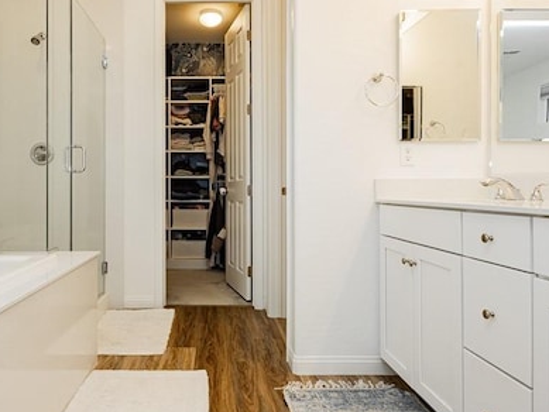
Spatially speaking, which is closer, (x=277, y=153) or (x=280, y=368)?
(x=280, y=368)

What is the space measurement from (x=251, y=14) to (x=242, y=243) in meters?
1.71

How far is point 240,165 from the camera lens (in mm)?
3347

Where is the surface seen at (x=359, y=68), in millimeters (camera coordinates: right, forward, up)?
(397, 2113, 669)

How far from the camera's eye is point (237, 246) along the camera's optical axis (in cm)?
346

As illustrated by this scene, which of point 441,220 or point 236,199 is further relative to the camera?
point 236,199

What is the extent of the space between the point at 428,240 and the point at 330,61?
96cm

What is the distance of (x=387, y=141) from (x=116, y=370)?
5.61 feet

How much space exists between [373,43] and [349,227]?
902mm

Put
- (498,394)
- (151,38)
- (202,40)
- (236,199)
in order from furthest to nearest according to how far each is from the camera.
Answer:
(202,40), (236,199), (151,38), (498,394)

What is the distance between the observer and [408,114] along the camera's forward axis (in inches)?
85.0

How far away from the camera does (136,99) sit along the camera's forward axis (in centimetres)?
295

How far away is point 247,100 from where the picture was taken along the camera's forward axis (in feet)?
10.2

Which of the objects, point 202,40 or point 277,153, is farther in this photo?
point 202,40

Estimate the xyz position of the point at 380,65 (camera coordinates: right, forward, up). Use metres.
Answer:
(0.50, 2.13, 0.68)

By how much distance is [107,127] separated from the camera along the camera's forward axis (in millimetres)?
2933

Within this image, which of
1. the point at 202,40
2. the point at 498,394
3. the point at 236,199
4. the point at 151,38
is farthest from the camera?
the point at 202,40

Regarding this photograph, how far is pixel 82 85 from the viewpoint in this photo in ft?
8.61

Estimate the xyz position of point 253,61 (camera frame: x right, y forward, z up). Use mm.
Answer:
(-161, 3029, 1048)

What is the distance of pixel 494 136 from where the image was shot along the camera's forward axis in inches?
87.9

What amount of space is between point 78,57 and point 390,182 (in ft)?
6.77

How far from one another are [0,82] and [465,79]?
2.60 metres

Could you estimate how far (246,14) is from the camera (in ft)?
10.3
